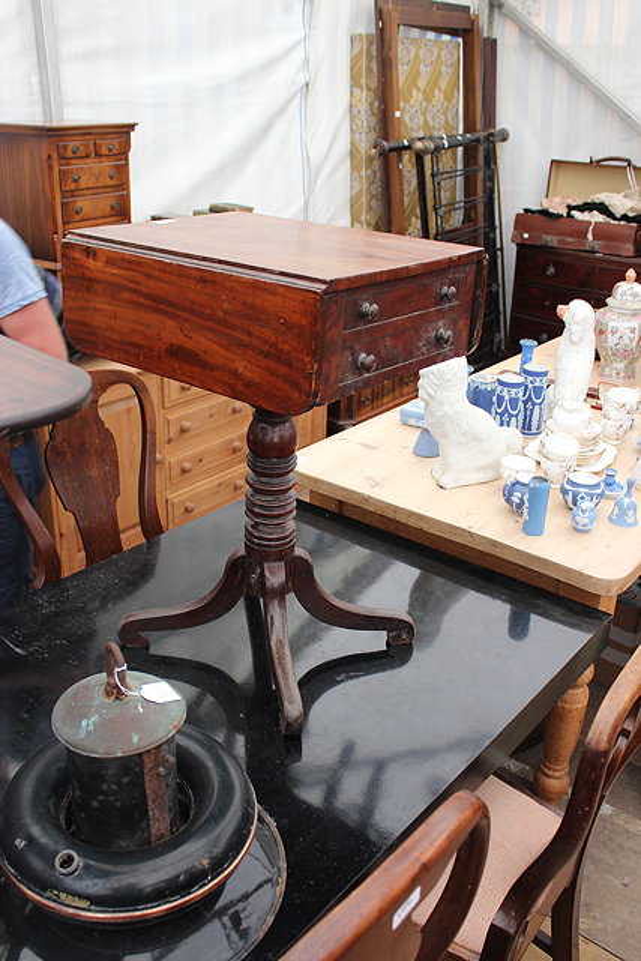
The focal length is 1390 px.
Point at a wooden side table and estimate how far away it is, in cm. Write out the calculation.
Pixel: (270, 362)
Endpoints: (257, 218), (297, 732)
Apparent span = √((297 − 257)² + (732 − 218)²) = 516 px
Actual span ≈ 79.4 cm
Distance = focal length × actual span / apparent span = 1390 × 79.4 / 516 = 213.9 cm
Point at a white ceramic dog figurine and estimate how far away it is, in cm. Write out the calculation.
Pixel: (463, 428)
Endpoints: (434, 365), (485, 479)
Apparent span = √((485 − 434)² + (479 − 365)²) = 125 px
Actual span ≈ 25.4 cm
Distance = focal length × actual span / apparent span = 1390 × 25.4 / 125 = 282.4 cm
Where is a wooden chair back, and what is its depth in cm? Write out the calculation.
Pixel: (99, 469)
Endpoints: (101, 559), (105, 370)
Apparent span = √((105 − 101)² + (559 − 370)²) = 189 px
Actual span ≈ 37.0 cm
Distance = focal length × actual span / apparent span = 1390 × 37.0 / 189 = 272.1 cm
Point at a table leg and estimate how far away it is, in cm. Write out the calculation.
Pixel: (272, 569)
Endpoints: (260, 410), (284, 732)
Apparent span = √((284 − 260)² + (732 − 410)²) = 323 px
Actual span ≈ 53.3 cm
Distance = focal length × actual span / apparent span = 1390 × 53.3 / 323 = 229.4 cm
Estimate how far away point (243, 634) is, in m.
2.446
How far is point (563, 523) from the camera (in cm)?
275.3
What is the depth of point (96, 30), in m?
3.933
